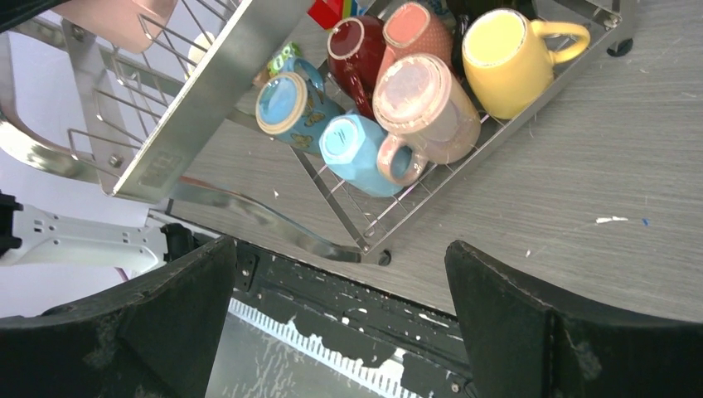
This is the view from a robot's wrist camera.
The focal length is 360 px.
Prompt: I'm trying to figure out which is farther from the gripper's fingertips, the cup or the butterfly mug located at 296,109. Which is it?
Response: butterfly mug

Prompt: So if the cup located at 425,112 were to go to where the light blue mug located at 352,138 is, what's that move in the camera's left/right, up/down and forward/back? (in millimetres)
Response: left 68 / down 16 / forward 52

